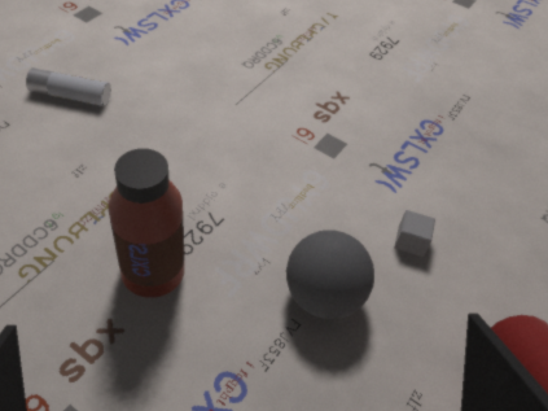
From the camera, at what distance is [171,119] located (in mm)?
495

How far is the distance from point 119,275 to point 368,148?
0.761ft

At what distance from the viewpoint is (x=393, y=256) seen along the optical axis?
0.430 m

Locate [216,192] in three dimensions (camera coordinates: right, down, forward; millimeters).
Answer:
(-45, -10, 451)

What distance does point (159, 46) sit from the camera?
557mm

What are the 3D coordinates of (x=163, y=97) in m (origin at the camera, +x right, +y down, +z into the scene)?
(-0.099, -0.096, 0.511)

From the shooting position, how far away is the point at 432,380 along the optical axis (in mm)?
375

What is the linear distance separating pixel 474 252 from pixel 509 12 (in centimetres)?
34.4

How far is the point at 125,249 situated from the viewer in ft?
1.146

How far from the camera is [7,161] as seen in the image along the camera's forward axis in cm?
44.9

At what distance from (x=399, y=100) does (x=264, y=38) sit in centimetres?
15.0

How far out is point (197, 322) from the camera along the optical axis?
0.382 meters

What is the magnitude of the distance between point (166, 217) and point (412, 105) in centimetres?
29.4

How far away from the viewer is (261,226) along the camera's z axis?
0.435 metres
